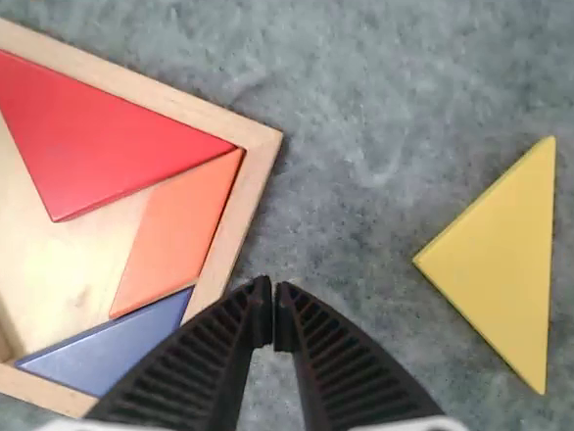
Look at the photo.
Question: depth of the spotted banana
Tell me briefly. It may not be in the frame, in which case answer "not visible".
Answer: not visible

Question: Judging from the image, how far is the point at (452, 242) from the yellow triangle at (502, 261)? Tell me briefly. It may not be in the frame, in which case answer "not visible".
Answer: It comes to 20 mm.

